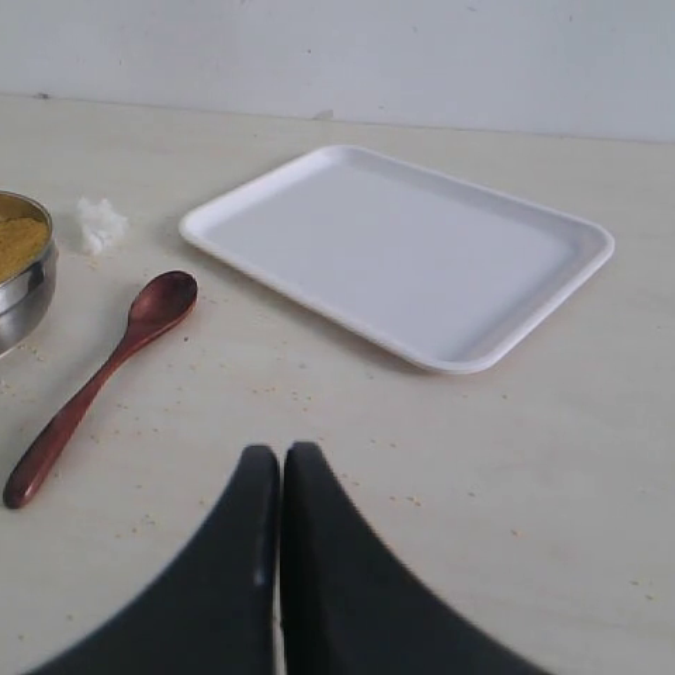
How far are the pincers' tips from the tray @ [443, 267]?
36.4 cm
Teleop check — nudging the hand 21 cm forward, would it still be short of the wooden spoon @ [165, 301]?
Yes
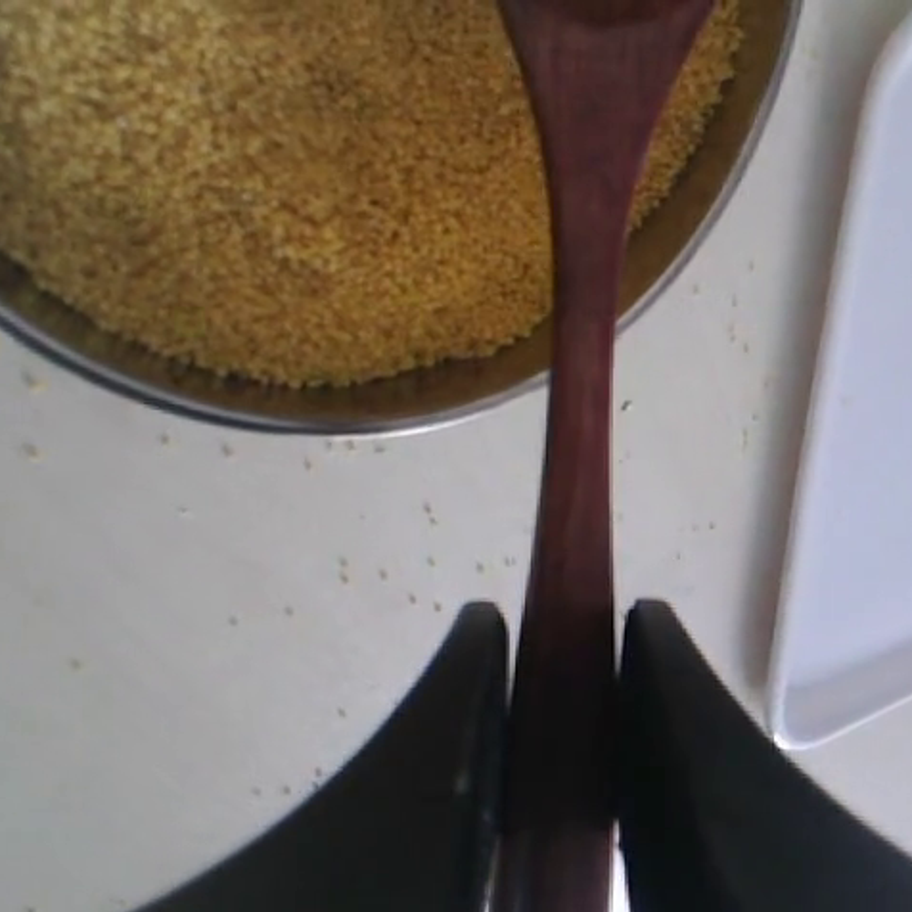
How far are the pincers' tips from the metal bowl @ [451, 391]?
5.3 cm
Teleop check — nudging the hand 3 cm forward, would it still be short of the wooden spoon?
No
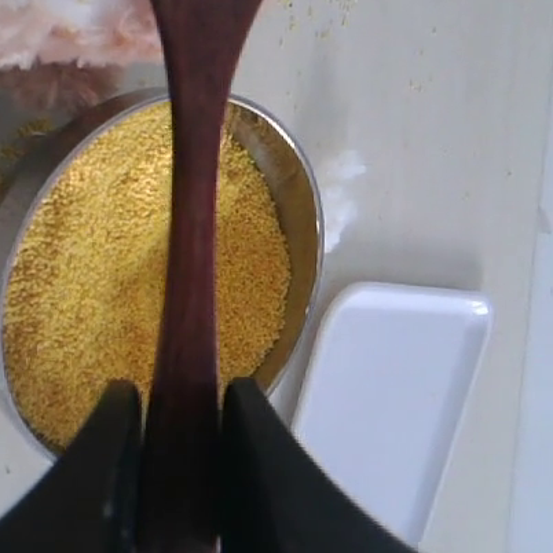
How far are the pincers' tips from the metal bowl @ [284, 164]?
15.8 cm
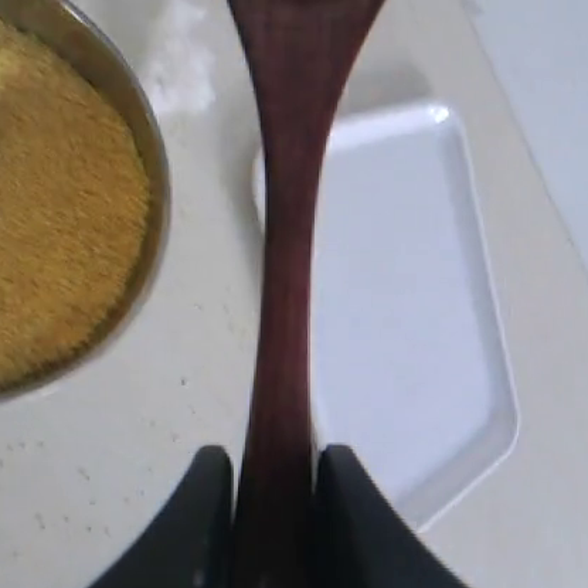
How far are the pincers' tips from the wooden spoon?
7.4 cm
